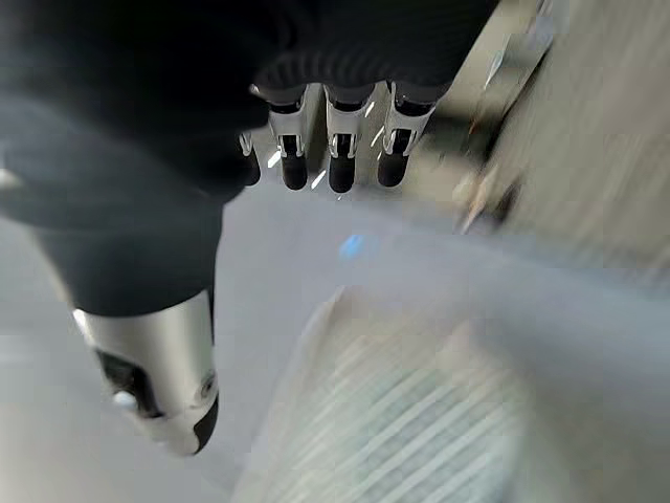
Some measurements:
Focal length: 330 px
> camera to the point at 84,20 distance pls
It's 46 millimetres away.
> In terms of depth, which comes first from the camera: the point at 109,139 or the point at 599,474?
Should be the point at 109,139.
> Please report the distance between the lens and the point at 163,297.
Depth: 70 millimetres.
